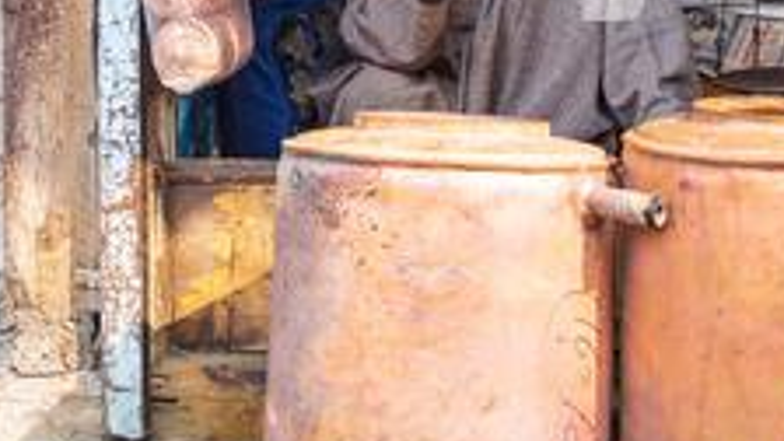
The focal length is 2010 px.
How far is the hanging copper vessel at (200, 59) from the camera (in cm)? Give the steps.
Edges: (149, 47), (253, 47)
Physical span ≈ 17.0 cm
Span in the image = 253 − 149 = 104 px
Depth = focal length × physical span / span in the image = 2010 × 17.0 / 104 = 328.6 cm
